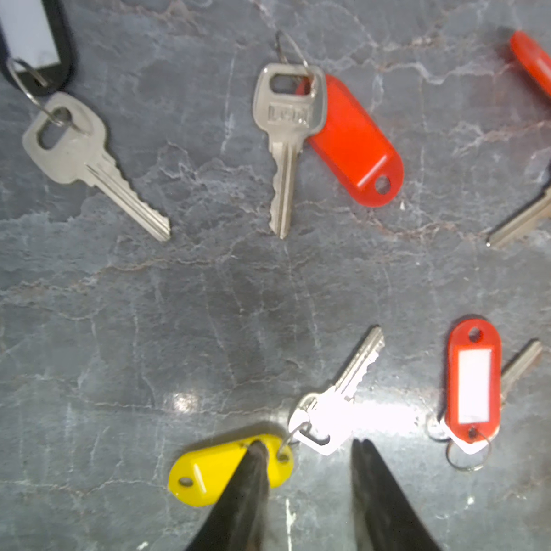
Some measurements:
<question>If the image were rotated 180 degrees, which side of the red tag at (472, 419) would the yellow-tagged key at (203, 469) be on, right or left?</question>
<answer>right</answer>
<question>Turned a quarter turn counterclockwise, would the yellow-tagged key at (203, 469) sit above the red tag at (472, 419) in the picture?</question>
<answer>no</answer>
